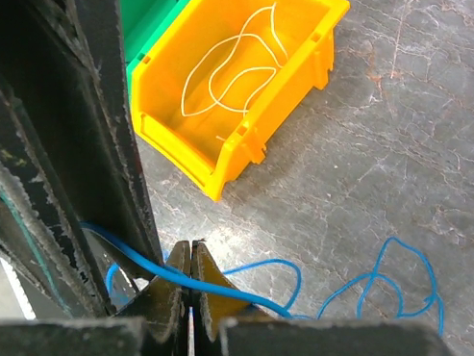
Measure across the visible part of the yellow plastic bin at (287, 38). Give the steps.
True size ≈ 12.8 cm
Opposite edges: (179, 15), (291, 110)
Size in pixels = √((291 − 179)² + (110 − 15)²) = 147 px
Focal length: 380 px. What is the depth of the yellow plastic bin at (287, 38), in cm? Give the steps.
Depth = focal length × true size / size in pixels = 380 × 12.8 / 147 = 33.1 cm
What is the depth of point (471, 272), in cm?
27.9
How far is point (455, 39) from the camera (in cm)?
31.5
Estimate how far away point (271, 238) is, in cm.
33.7
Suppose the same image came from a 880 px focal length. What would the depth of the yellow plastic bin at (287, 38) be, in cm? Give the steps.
Depth = focal length × true size / size in pixels = 880 × 12.8 / 147 = 76.6 cm
